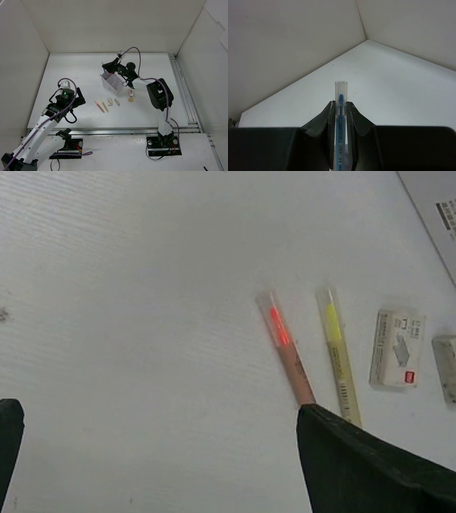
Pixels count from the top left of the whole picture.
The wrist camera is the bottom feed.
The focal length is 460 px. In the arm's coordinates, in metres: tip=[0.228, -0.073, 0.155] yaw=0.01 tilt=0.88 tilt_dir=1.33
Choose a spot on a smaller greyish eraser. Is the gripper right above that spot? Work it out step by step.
Smaller greyish eraser: at (455, 369)
Spot straight below the gripper: (102, 376)
Error right in the picture: about 0.257 m
Error up in the picture: about 0.001 m
Picture right, in the arm's axes = (cos(yaw), sin(yaw)) = (cos(0.01), sin(0.01)) = (1.000, 0.010)
Picture up, in the arm's axes = (-sin(yaw), cos(yaw)) = (-0.010, 1.000)
Move = error right * picture right + error up * picture up = 0.257 * (1.000, 0.010) + 0.001 * (-0.010, 1.000) = (0.257, 0.004) m
Target = tip + move = (0.228, -0.073) + (0.257, 0.004) = (0.485, -0.069) m
Length of the move = sqrt(0.257^2 + 0.004^2) = 0.257 m
Lined up (within 0.02 m)? 0.257 >= 0.02, so no
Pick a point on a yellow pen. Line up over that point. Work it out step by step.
Yellow pen: at (338, 355)
Spot straight below the gripper: (102, 376)
Error right in the picture: about 0.164 m
Error up in the picture: about 0.012 m
Picture right, in the arm's axes = (cos(yaw), sin(yaw)) = (cos(0.01), sin(0.01)) = (1.000, 0.010)
Picture up, in the arm's axes = (-sin(yaw), cos(yaw)) = (-0.010, 1.000)
Move = error right * picture right + error up * picture up = 0.164 * (1.000, 0.010) + 0.012 * (-0.010, 1.000) = (0.164, 0.014) m
Target = tip + move = (0.228, -0.073) + (0.164, 0.014) = (0.392, -0.059) m
Length of the move = sqrt(0.164^2 + 0.014^2) = 0.165 m
Lined up to begin with (within 0.02 m)? 0.165 >= 0.02, so no
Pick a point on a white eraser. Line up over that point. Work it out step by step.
White eraser: at (399, 349)
Spot straight below the gripper: (102, 376)
Error right in the picture: about 0.207 m
Error up in the picture: about 0.017 m
Picture right, in the arm's axes = (cos(yaw), sin(yaw)) = (cos(0.01), sin(0.01)) = (1.000, 0.010)
Picture up, in the arm's axes = (-sin(yaw), cos(yaw)) = (-0.010, 1.000)
Move = error right * picture right + error up * picture up = 0.207 * (1.000, 0.010) + 0.017 * (-0.010, 1.000) = (0.207, 0.019) m
Target = tip + move = (0.228, -0.073) + (0.207, 0.019) = (0.435, -0.054) m
Length of the move = sqrt(0.207^2 + 0.019^2) = 0.208 m
Lined up to begin with (within 0.02 m)? 0.208 >= 0.02, so no
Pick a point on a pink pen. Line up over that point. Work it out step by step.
Pink pen: at (286, 351)
Spot straight below the gripper: (102, 376)
Error right in the picture: about 0.124 m
Error up in the picture: about 0.016 m
Picture right, in the arm's axes = (cos(yaw), sin(yaw)) = (cos(0.01), sin(0.01)) = (1.000, 0.010)
Picture up, in the arm's axes = (-sin(yaw), cos(yaw)) = (-0.010, 1.000)
Move = error right * picture right + error up * picture up = 0.124 * (1.000, 0.010) + 0.016 * (-0.010, 1.000) = (0.124, 0.017) m
Target = tip + move = (0.228, -0.073) + (0.124, 0.017) = (0.352, -0.056) m
Length of the move = sqrt(0.124^2 + 0.017^2) = 0.125 m
Lined up to begin with (within 0.02 m)? 0.125 >= 0.02, so no
